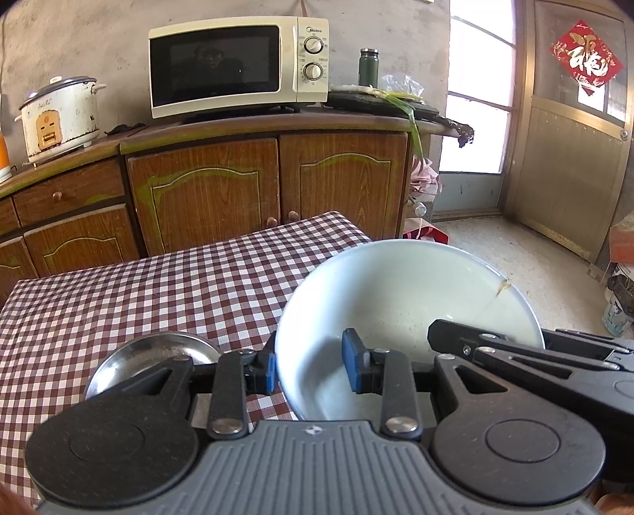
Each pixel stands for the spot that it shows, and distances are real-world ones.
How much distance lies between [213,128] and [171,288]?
1.197 feet

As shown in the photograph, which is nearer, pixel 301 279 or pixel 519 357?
pixel 519 357

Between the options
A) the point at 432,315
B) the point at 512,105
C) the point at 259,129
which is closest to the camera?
the point at 432,315

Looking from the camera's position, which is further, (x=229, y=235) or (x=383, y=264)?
(x=229, y=235)

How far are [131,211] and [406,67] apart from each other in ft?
4.106

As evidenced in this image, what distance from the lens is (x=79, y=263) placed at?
2.053ft

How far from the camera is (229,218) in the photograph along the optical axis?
71.7cm

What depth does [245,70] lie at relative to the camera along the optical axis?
23.19 inches

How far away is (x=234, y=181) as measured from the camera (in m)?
0.672

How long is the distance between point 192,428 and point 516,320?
144 mm

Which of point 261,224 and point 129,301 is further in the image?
point 261,224

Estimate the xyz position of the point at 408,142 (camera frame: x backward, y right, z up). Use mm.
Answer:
(-753, 263, 362)

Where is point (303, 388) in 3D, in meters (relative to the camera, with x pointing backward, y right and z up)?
(-0.121, -0.005, -0.051)

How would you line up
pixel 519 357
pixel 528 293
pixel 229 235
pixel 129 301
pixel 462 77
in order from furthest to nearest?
pixel 462 77
pixel 528 293
pixel 229 235
pixel 129 301
pixel 519 357

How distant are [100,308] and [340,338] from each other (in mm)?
489

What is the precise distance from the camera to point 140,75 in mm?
769

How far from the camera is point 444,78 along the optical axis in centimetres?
114.2

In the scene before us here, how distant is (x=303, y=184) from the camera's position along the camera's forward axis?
2.411 feet

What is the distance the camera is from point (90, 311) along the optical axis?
42.1 centimetres

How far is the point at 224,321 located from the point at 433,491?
428mm

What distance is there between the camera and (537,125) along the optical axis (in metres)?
1.423

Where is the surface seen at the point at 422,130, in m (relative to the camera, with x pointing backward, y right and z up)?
(-0.757, 0.313, 0.410)

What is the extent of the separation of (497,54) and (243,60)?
6.029 ft
